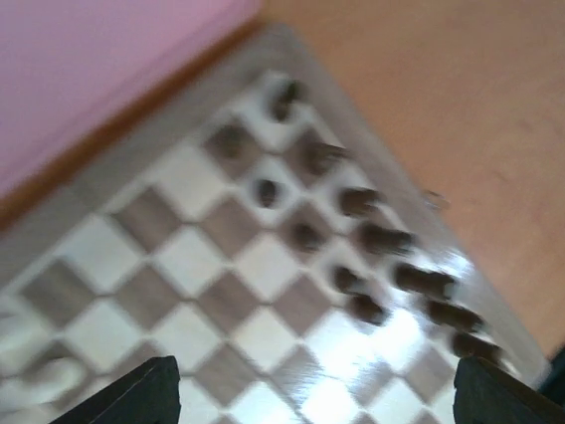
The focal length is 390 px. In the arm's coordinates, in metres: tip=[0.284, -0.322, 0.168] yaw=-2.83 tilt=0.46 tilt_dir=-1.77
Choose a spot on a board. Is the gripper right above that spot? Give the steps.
Board: at (175, 264)
Where the gripper would land: (263, 294)
Offset right in the image ≈ -0.047 m
Offset up in the image ≈ 0.018 m
Image right, in the arm's axes = (cos(yaw), sin(yaw)) = (cos(-2.83), sin(-2.83)) = (-0.952, -0.307)
Image up, in the arm's axes = (-sin(yaw), cos(yaw)) = (0.307, -0.952)
Move = offset right × image right + offset up × image up = -0.047 × (-0.952, -0.307) + 0.018 × (0.307, -0.952) = (0.050, -0.003) m
Target = tip + move = (0.284, -0.322) + (0.050, -0.003) = (0.334, -0.325) m
Distance to move = √(0.050² + (-0.003)²) = 0.050 m
Lined up (within 0.02 m)? 0.050 ≥ 0.02, so no
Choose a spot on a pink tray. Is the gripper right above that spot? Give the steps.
Pink tray: at (78, 59)
Where the gripper would land: (263, 294)
Offset right in the image ≈ -0.100 m
Offset up in the image ≈ 0.132 m
Image right, in the arm's axes = (cos(yaw), sin(yaw)) = (cos(-2.83), sin(-2.83)) = (-0.952, -0.307)
Image up, in the arm's axes = (-sin(yaw), cos(yaw)) = (0.307, -0.952)
Move = offset right × image right + offset up × image up = -0.100 × (-0.952, -0.307) + 0.132 × (0.307, -0.952) = (0.136, -0.095) m
Target = tip + move = (0.284, -0.322) + (0.136, -0.095) = (0.420, -0.417) m
Distance to move = √(0.136² + (-0.095)²) = 0.166 m
Lined up (within 0.02 m)? 0.166 ≥ 0.02, so no
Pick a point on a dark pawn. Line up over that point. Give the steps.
Dark pawn: at (356, 203)
Where the gripper would land: (263, 294)
Offset right in the image ≈ 0.047 m
Offset up in the image ≈ 0.050 m
Image right, in the arm's axes = (cos(yaw), sin(yaw)) = (cos(-2.83), sin(-2.83)) = (-0.952, -0.307)
Image up, in the arm's axes = (-sin(yaw), cos(yaw)) = (0.307, -0.952)
Move = offset right × image right + offset up × image up = 0.047 × (-0.952, -0.307) + 0.050 × (0.307, -0.952) = (-0.029, -0.062) m
Target = tip + move = (0.284, -0.322) + (-0.029, -0.062) = (0.255, -0.384) m
Distance to move = √((-0.029)² + (-0.062)²) = 0.068 m
Lined up before the move (within 0.02 m)? 0.068 ≥ 0.02, so no
